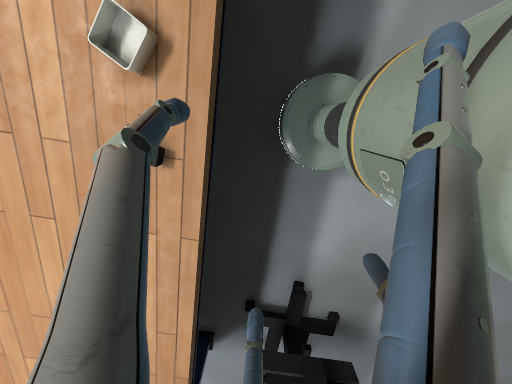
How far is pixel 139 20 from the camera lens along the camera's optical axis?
1.401 ft

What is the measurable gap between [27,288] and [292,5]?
62.07 inches

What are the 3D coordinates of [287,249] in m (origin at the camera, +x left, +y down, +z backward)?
(-0.224, 0.410, -1.492)

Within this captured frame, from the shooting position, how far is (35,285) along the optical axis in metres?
0.66

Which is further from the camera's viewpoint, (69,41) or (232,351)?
(232,351)

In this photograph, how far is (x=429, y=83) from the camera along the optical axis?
3.04 inches

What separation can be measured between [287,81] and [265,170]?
512 millimetres

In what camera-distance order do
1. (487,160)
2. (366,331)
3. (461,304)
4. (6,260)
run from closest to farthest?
1. (461,304)
2. (487,160)
3. (6,260)
4. (366,331)

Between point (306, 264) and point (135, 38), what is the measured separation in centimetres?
151.5

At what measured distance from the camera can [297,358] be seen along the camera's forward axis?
117.0cm

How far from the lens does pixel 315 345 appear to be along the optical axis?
178.6cm

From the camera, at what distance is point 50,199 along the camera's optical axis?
1.843 ft

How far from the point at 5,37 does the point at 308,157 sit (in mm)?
982

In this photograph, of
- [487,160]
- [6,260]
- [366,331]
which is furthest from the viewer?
[366,331]

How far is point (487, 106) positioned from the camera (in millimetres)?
151

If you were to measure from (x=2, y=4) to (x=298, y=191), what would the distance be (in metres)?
1.27

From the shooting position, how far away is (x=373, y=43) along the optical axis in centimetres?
108.3

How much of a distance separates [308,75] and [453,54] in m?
1.22

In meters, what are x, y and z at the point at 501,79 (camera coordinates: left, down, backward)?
(-0.172, -0.079, -0.146)

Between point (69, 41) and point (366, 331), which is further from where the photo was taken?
point (366, 331)

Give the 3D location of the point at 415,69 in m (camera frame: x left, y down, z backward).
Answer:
(-0.189, -0.145, -0.248)

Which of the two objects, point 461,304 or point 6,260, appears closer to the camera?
point 461,304

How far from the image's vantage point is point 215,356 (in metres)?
1.87
